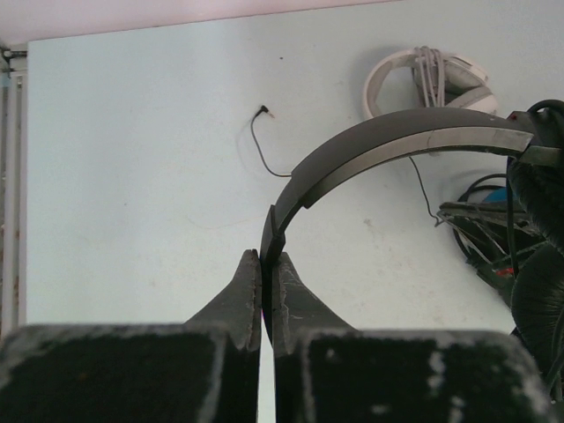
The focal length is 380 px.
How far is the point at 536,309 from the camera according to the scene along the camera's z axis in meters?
0.17

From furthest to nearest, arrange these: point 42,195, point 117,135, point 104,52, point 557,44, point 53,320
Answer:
1. point 557,44
2. point 104,52
3. point 117,135
4. point 42,195
5. point 53,320

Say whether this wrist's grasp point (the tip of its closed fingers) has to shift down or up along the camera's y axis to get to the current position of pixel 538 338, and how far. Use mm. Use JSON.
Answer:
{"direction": "down", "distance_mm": 39}

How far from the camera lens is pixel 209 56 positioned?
0.67 metres

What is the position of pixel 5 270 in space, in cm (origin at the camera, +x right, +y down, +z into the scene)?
(-40.2, 8.5, 53.9)

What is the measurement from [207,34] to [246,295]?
2.267 ft

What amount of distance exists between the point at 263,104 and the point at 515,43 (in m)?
0.51

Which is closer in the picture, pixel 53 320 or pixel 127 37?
pixel 53 320

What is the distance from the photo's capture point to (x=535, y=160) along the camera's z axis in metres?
0.11

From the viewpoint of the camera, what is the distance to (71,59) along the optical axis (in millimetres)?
642

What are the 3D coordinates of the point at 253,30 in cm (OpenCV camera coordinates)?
(-5.3, -33.4, 69.5)

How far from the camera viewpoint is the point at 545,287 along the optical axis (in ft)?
0.54

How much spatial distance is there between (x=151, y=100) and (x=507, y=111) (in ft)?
2.05

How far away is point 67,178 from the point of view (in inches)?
22.46

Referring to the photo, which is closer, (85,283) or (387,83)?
(85,283)

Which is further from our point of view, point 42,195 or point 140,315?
point 42,195

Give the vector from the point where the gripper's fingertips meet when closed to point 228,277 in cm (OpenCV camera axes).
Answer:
(-7.1, 7.6, 39.2)

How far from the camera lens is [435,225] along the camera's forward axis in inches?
23.40

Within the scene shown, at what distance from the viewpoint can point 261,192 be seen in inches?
23.20

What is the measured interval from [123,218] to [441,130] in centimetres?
53.2

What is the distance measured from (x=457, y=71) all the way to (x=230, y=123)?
0.37 metres

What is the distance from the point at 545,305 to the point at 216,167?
49.6 cm

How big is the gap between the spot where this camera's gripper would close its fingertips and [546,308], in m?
0.12

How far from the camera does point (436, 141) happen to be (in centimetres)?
10.6

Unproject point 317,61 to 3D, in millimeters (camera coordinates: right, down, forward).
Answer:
(64, -271, 684)

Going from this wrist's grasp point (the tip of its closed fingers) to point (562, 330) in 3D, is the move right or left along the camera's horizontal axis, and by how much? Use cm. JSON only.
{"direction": "right", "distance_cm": 11.8}

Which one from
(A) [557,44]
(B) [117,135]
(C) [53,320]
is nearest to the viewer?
(C) [53,320]
